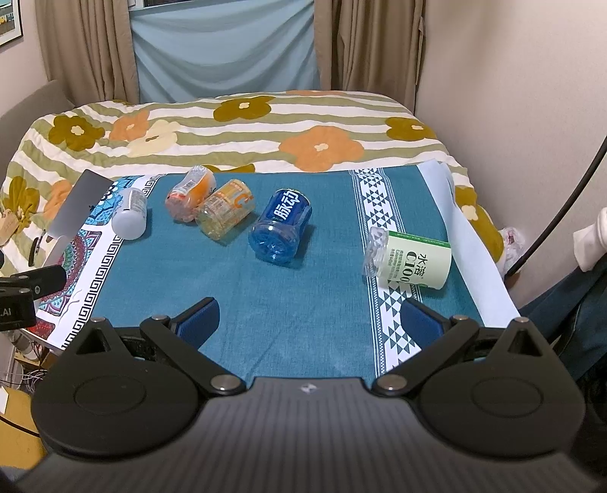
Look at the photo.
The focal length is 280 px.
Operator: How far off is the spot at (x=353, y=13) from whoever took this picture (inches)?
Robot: 43.6 in
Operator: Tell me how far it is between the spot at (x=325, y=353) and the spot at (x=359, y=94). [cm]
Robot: 132.3 cm
